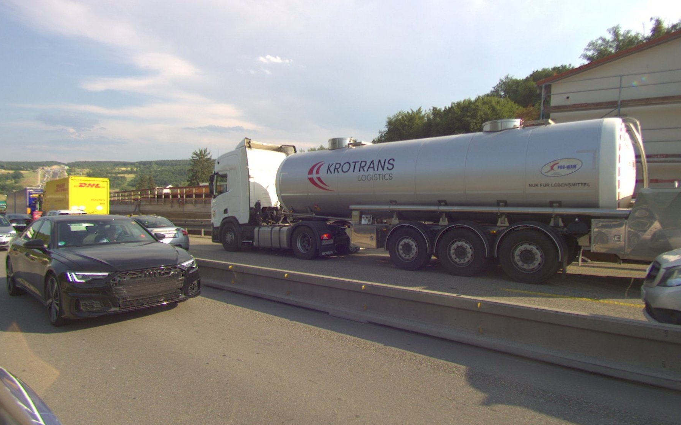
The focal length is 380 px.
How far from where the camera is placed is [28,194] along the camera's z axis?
38.6 meters

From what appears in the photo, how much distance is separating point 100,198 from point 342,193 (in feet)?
81.9

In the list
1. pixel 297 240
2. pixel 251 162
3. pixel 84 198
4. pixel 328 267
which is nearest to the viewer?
pixel 328 267

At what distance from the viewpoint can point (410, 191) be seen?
365 inches

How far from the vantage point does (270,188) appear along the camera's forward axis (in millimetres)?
13957

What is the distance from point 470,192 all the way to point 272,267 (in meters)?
5.17

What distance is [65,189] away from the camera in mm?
26923

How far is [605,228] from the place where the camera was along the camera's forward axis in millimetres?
6690

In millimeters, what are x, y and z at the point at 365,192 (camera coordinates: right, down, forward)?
(633, -498, 10032)

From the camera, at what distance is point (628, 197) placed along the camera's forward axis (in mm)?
7007

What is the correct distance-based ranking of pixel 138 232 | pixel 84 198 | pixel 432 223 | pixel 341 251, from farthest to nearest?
pixel 84 198 > pixel 341 251 > pixel 432 223 > pixel 138 232

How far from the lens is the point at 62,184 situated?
27.5 m

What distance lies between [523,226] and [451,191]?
6.89ft

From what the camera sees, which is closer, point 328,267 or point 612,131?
point 612,131

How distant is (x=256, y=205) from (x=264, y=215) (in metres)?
0.58

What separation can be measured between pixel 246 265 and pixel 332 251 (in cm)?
249

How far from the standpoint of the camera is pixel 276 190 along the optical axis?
478 inches

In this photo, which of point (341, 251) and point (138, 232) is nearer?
point (138, 232)

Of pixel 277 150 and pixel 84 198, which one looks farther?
pixel 84 198

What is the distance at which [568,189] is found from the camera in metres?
7.20

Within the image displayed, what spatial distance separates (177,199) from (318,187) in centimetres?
2848

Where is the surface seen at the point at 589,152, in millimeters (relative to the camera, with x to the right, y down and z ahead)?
(4452, -1057, 6962)

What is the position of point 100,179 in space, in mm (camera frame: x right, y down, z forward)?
(-17891, -2376, 27708)
